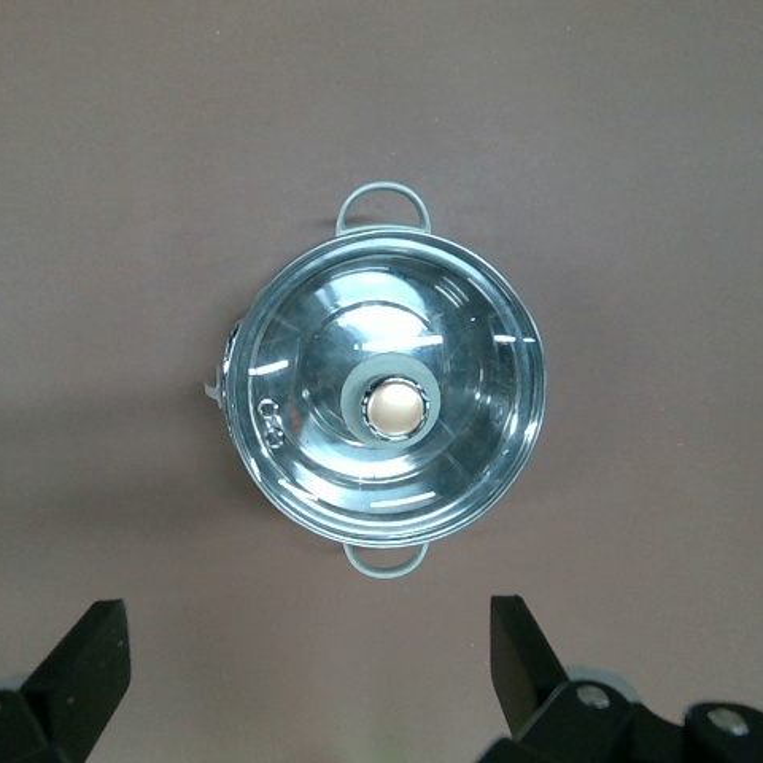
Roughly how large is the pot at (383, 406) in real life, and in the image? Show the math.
Real span: about 24.2 cm
Edges: (274, 504), (497, 271)
Apparent span = sqrt((497 - 274)^2 + (504 - 271)^2) = 323 px
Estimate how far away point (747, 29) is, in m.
0.563
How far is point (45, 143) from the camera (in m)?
0.546
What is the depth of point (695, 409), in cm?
61.3
